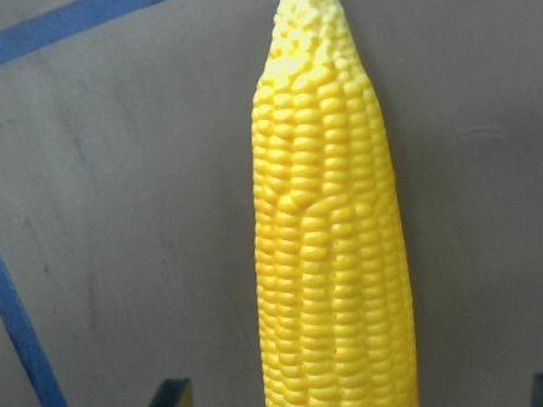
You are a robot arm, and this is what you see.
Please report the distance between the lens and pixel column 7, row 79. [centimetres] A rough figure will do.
About 20 cm.
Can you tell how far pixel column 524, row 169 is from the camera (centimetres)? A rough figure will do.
About 18 cm.
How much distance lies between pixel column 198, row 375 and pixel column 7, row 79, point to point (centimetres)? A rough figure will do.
About 13 cm.
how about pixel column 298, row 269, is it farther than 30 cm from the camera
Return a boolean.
False
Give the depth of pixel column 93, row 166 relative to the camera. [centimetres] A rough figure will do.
About 20 cm.
